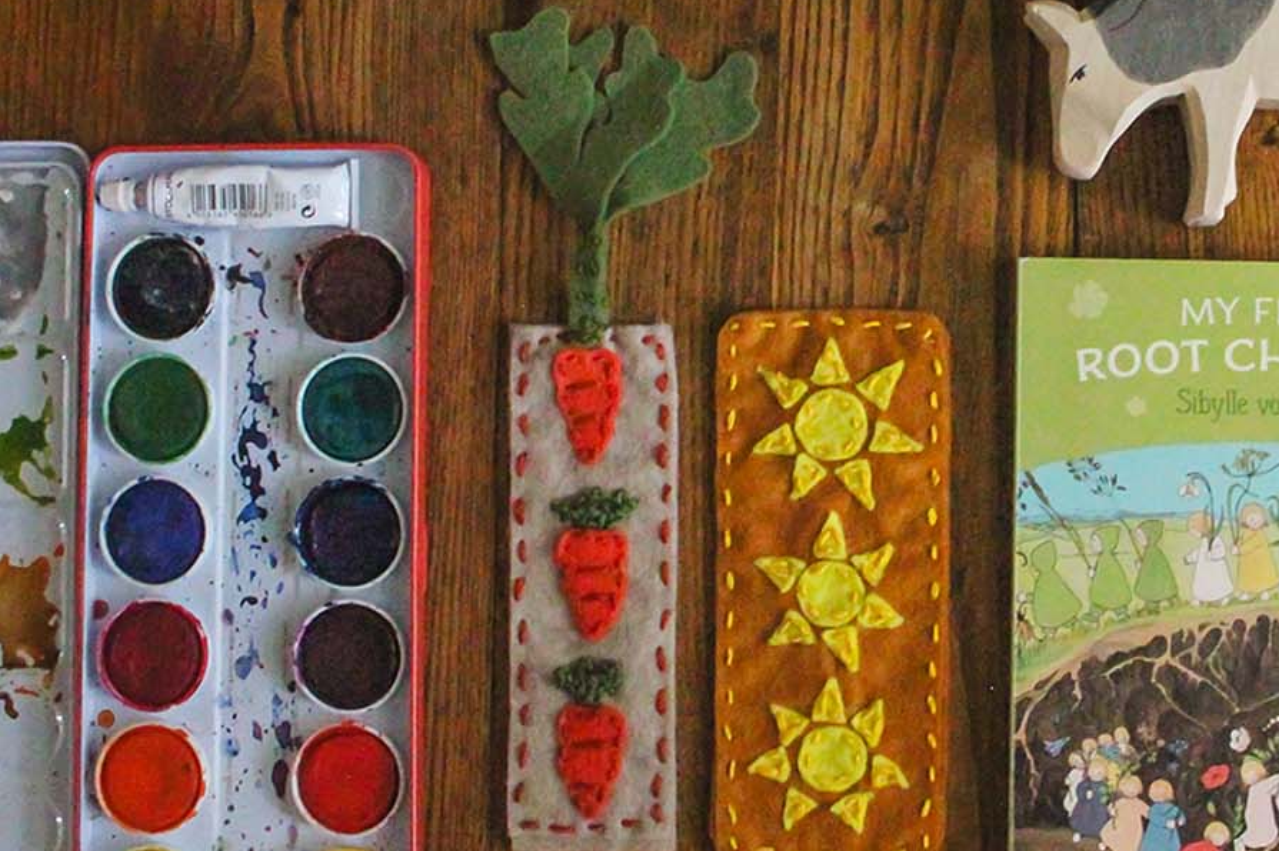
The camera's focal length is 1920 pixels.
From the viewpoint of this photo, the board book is 19.4 in away.
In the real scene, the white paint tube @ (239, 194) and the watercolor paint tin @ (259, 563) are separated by 3.8 in, point to point.
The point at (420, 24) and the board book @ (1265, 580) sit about 10.5 in from each other.
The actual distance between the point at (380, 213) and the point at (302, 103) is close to 1.5 in.
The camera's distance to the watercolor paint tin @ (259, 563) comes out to 19.8 in.
